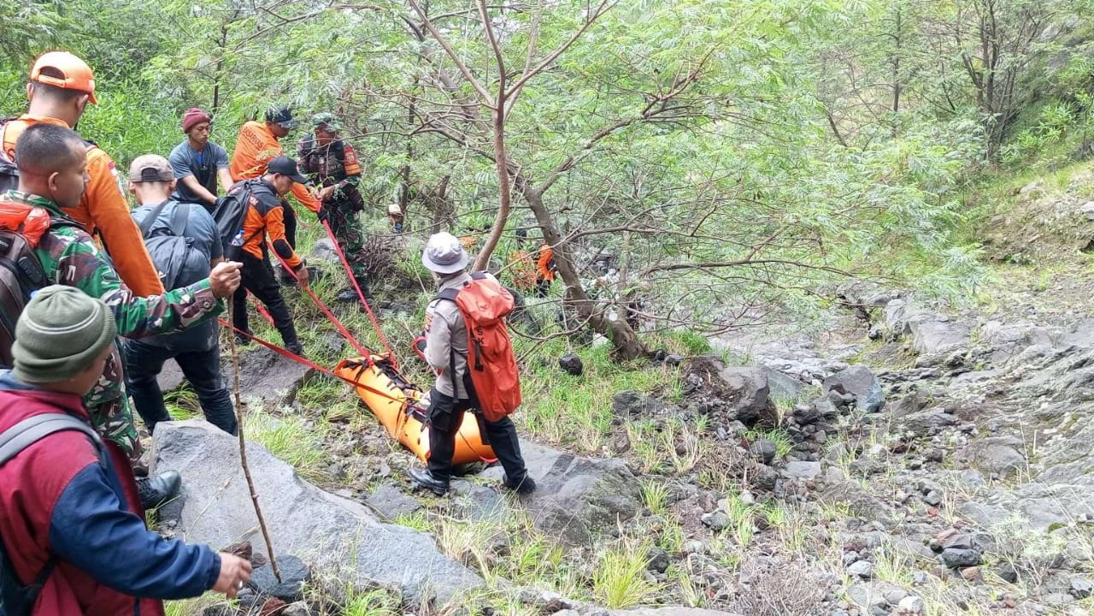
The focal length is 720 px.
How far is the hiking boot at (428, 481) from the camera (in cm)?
463.3
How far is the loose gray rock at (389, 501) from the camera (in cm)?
428.9
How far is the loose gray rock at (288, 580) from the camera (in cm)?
285.2
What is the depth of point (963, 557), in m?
4.20
